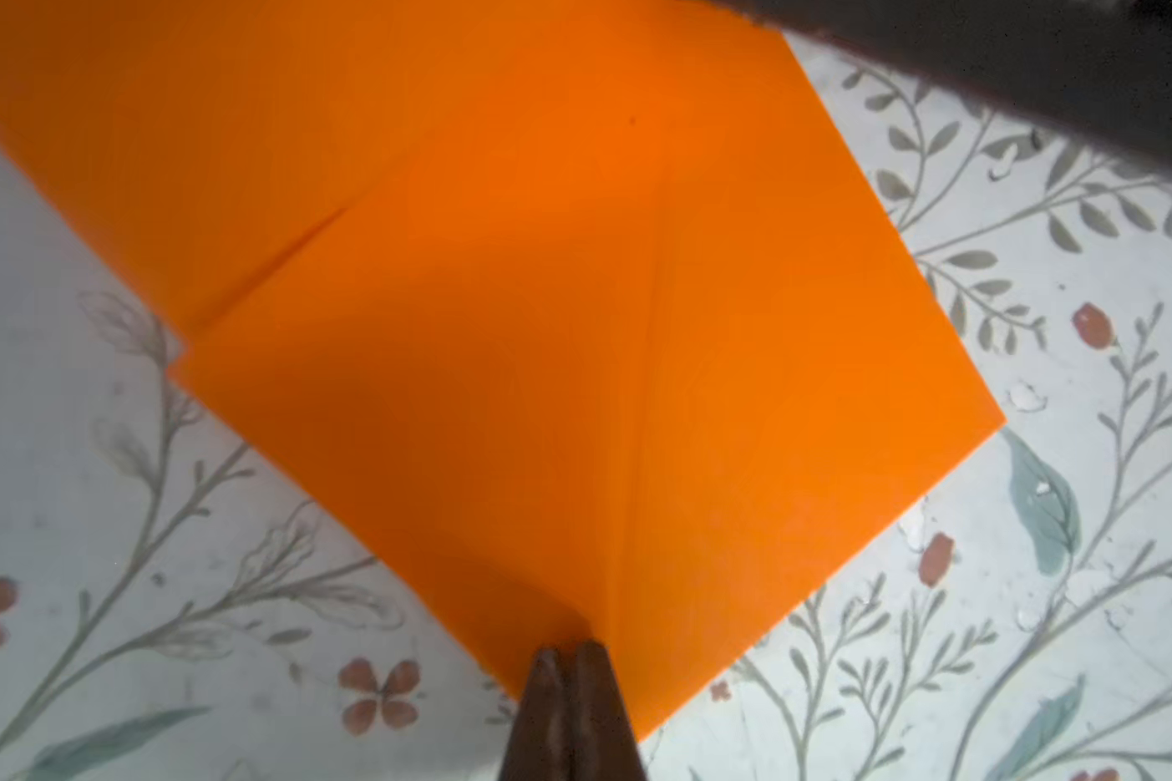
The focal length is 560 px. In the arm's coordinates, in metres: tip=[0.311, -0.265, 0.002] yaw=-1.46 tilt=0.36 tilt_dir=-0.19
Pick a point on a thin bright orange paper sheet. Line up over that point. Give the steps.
Thin bright orange paper sheet: pixel (491, 213)
Where the gripper would land: (568, 666)
Error right in the image ≈ -0.011 m
Error up in the image ≈ 0.072 m
Image right, in the arm's axes = (cos(yaw), sin(yaw)) = (cos(-1.46), sin(-1.46)) = (0.111, -0.994)
Image up, in the arm's axes = (-sin(yaw), cos(yaw)) = (0.994, 0.111)
Move = error right × image right + error up × image up = -0.011 × (0.111, -0.994) + 0.072 × (0.994, 0.111) = (0.070, 0.019) m
Goal = tip + move = (0.311, -0.265) + (0.070, 0.019) = (0.381, -0.246) m
Length of the move = √(0.070² + 0.019²) = 0.073 m
Already lined up (within 0.02 m)? 0.073 ≥ 0.02, so no
